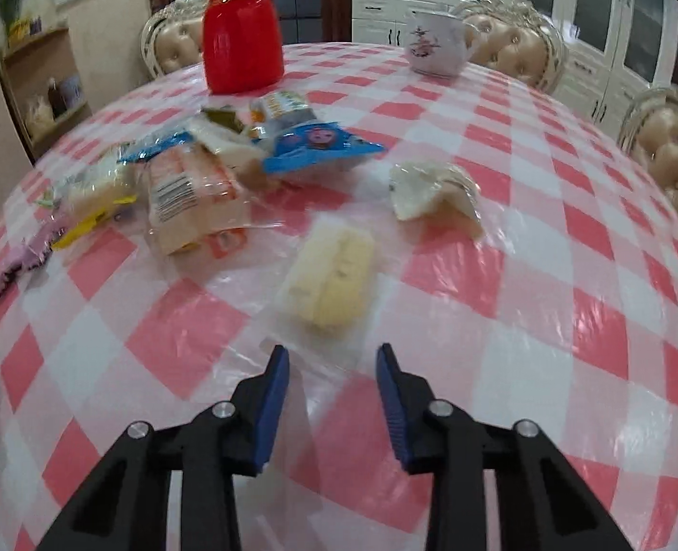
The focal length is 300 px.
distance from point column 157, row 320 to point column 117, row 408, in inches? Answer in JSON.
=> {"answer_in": 2.2}
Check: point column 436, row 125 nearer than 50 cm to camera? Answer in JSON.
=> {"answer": true}
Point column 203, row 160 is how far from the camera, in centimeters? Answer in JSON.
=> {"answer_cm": 16.0}
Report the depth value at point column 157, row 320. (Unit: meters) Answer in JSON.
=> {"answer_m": 0.140}
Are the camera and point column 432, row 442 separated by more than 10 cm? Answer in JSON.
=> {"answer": false}
